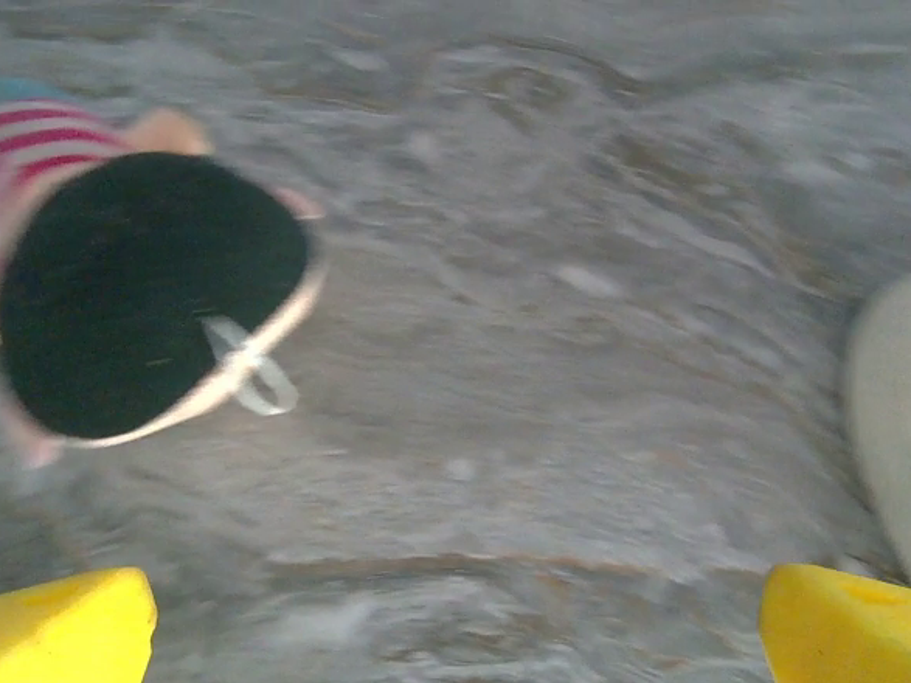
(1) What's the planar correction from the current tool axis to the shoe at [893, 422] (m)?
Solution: Right by 0.192m and down by 0.061m.
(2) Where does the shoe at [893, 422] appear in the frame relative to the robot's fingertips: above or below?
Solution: Above.
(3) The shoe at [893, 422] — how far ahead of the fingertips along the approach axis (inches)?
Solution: 6.4in.
